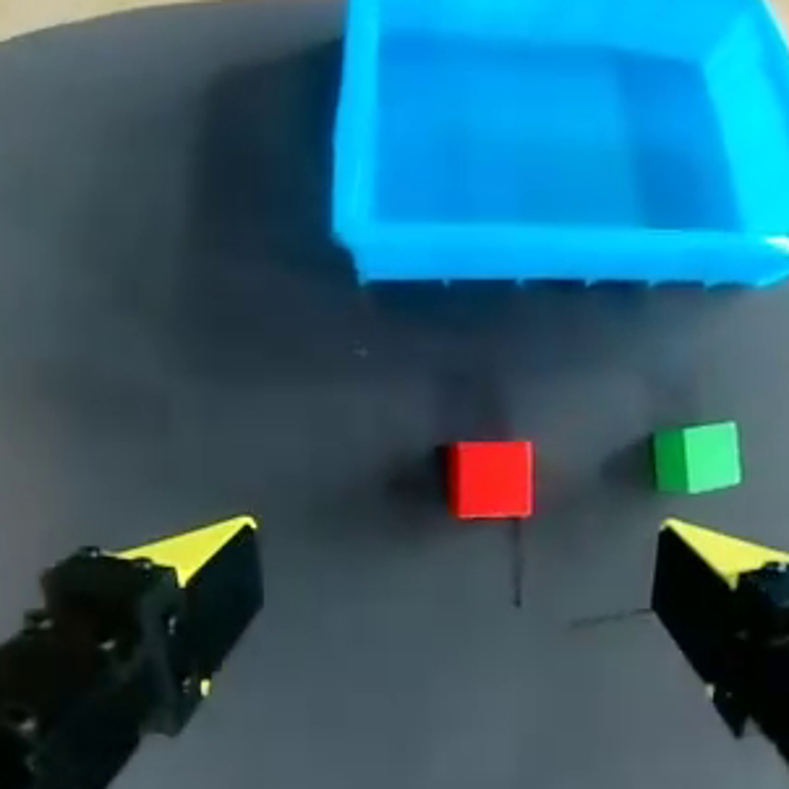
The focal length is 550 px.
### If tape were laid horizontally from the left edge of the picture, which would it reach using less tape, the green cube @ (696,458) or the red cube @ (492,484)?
the red cube

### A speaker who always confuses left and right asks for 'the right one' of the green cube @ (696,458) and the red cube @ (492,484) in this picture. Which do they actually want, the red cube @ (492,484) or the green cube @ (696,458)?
the red cube

